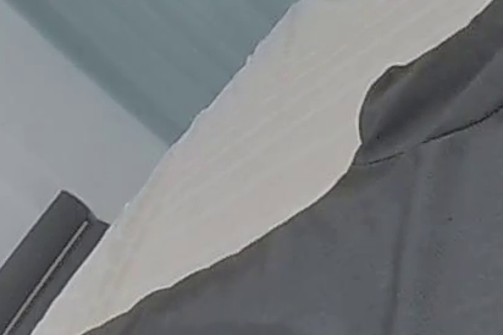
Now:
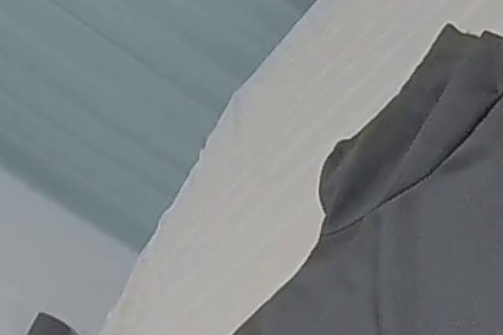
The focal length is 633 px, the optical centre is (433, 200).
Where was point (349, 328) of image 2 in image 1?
[363, 273]
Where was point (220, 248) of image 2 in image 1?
[247, 158]
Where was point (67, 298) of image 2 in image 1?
[92, 182]
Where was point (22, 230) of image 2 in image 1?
[60, 106]
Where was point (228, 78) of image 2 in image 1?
out of view
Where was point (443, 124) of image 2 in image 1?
out of view
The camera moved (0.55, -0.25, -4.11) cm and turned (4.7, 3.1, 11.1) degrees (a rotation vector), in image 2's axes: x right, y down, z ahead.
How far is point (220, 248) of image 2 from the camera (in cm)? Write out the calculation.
In image 1: (247, 158)
Lens distortion: too large to triangulate
Depth by eye ~ 71.0 cm
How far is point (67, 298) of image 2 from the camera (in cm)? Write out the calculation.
In image 1: (92, 182)
Lens distortion: too large to triangulate
Depth by eye ~ 233.0 cm
